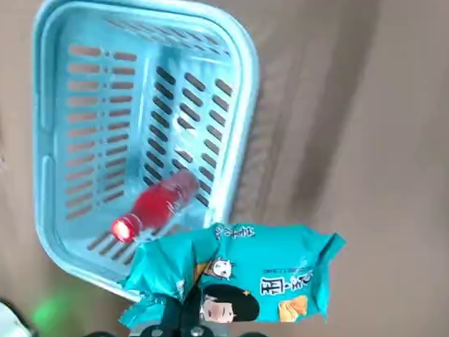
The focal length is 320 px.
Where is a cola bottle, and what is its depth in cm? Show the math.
Pixel: (155, 204)
Opposite edges: (141, 193), (169, 222)
Span in pixels = √((169 − 141)² + (222 − 193)²) = 40 px
Real span ≈ 5.1 cm
Distance from the camera = focal length × real span ÷ span in pixels = 320 × 5.1 ÷ 40 = 40.8 cm
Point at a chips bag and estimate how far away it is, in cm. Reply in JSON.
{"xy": [237, 278], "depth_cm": 15.0}
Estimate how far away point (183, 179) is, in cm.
47.5
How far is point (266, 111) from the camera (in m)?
0.441
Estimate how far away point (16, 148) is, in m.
0.625
